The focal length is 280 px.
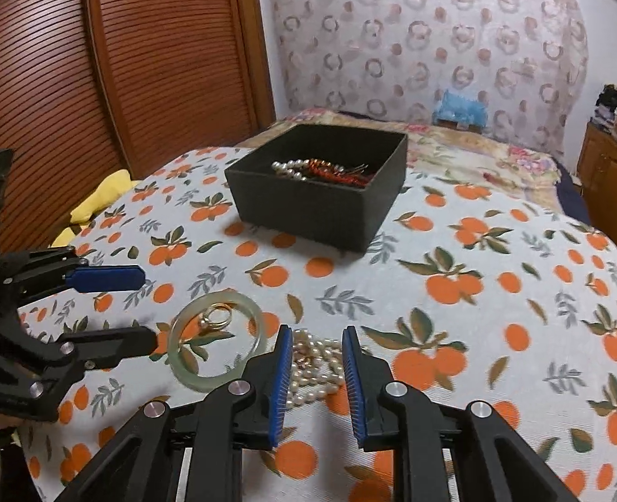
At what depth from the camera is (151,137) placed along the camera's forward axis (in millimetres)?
842

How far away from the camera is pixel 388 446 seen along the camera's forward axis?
0.200 ft

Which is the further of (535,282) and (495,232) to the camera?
(495,232)

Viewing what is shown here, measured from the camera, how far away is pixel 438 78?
151.3 cm

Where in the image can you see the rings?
(216, 317)

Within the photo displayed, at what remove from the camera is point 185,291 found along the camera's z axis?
0.209 metres

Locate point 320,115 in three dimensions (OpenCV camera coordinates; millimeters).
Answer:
(57, -713, 1346)

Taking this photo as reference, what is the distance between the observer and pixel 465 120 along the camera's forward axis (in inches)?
58.77

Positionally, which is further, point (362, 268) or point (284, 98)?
point (284, 98)

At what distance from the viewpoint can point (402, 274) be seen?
0.632 feet

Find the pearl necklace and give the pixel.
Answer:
(314, 364)

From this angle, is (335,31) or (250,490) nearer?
(250,490)

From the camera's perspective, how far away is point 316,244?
0.229 metres

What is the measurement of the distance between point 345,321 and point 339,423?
0.215ft

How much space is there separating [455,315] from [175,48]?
1194mm

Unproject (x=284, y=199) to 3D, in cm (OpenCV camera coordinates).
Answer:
(-1.9, -4.0, 21.5)

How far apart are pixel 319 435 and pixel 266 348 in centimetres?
6.4

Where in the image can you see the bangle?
[219,339]

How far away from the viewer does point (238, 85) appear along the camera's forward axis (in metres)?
1.142

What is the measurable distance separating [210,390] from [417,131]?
4.380ft
